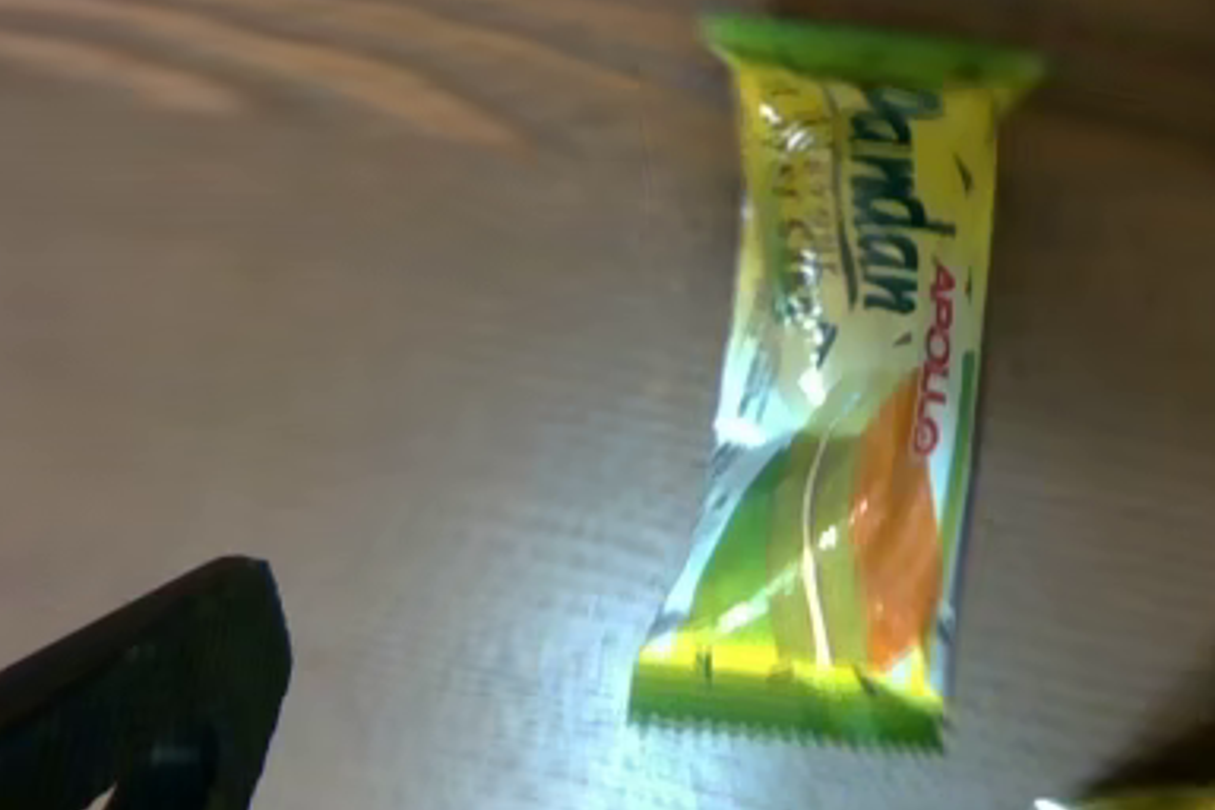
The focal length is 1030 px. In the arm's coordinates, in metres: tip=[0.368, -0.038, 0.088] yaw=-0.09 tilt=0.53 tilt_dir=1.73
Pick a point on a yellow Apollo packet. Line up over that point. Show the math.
Yellow Apollo packet: pixel (798, 637)
Where the gripper would land: (808, 487)
Offset right in the image ≈ -0.002 m
Offset up in the image ≈ -0.025 m
Image right, in the arm's axes = (cos(yaw), sin(yaw)) = (cos(-0.09), sin(-0.09)) = (0.996, -0.090)
Image up, in the arm's axes = (-sin(yaw), cos(yaw)) = (0.090, 0.996)
Move = offset right × image right + offset up × image up = -0.002 × (0.996, -0.090) + (-0.025) × (0.090, 0.996) = (-0.004, -0.025) m
New position = tip + move = (0.368, -0.038) + (-0.004, -0.025) = (0.364, -0.063) m
Distance to move = √((-0.004)² + (-0.025)²) = 0.025 m
Lined up already (within 0.02 m)? 0.025 ≥ 0.02, so no
